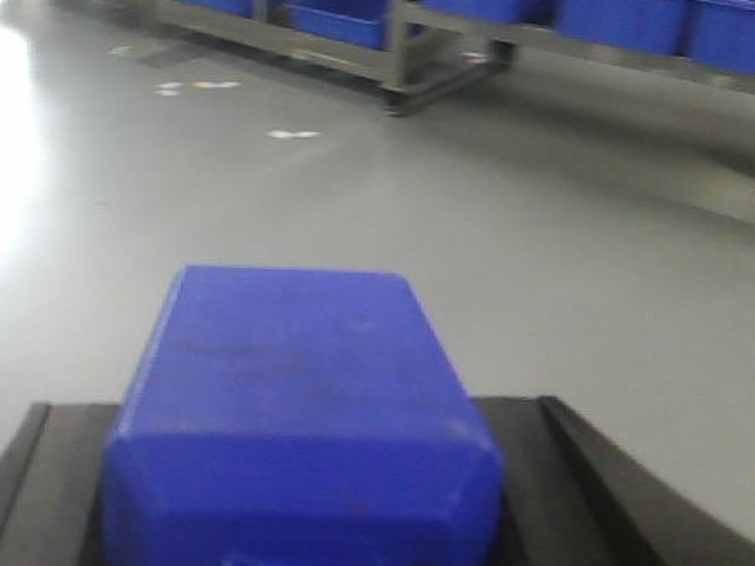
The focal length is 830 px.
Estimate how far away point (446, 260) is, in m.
2.010
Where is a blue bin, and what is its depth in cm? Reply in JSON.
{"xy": [303, 479], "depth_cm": 8.7}
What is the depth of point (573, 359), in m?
1.682
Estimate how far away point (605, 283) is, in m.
1.914
